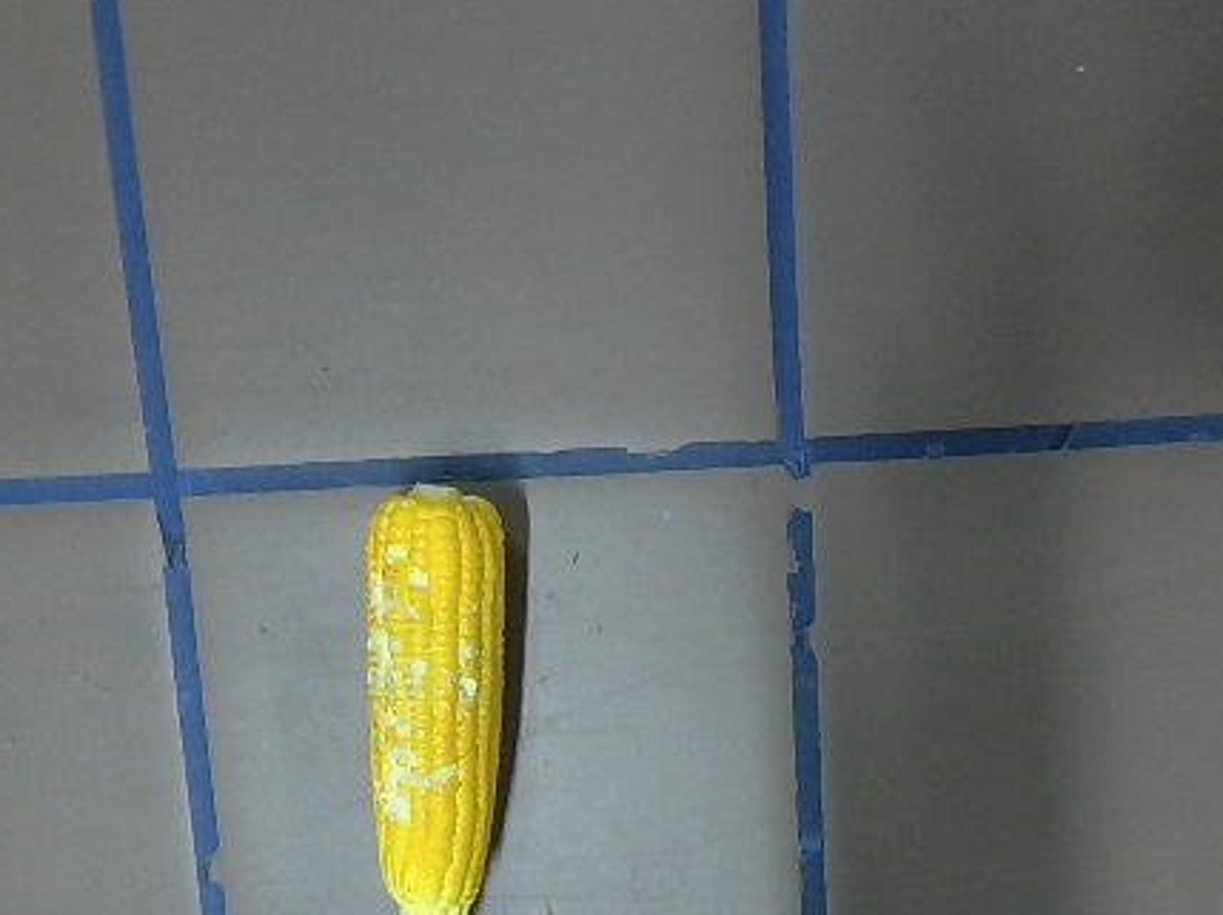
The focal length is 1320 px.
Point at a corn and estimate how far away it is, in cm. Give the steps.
Location: (431, 540)
Edges: (369, 728), (500, 728)
Size in pixels = 500 − 369 = 131 px
Actual size ≈ 4.6 cm
Distance from the camera = focal length × actual size / size in pixels = 1320 × 4.6 / 131 = 46.4 cm
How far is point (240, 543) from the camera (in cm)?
50.1
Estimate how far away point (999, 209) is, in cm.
47.9
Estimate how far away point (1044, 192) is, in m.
0.478
